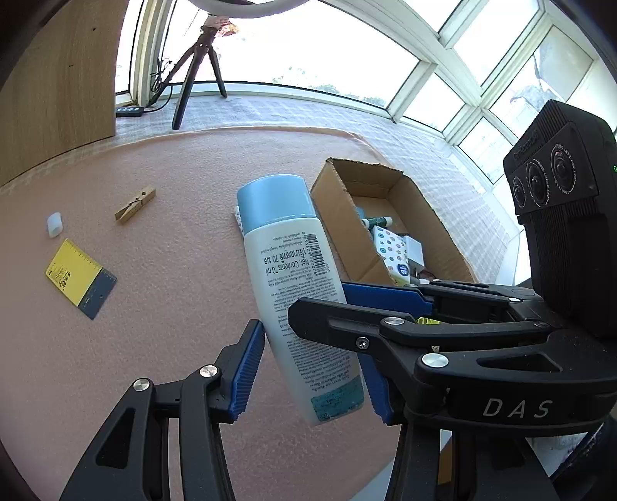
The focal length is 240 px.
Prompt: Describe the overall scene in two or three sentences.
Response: A black robotic gripper is in the foreground above a surface covered with a pinkish cloth, with a white and light-blue bottle between its fingers. An open cardboard box with assorted items, a wooden clothespin and a yellow and dark grey rectangular item lie on the cloth. Large windows and a black tripod are in the background.

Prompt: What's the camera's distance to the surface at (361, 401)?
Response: around 10.9 cm

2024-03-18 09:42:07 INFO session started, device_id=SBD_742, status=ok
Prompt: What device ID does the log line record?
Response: SBD_742

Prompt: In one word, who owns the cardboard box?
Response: Unknown

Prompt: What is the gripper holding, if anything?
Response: It is holding a white bottle with a light-blue cap.

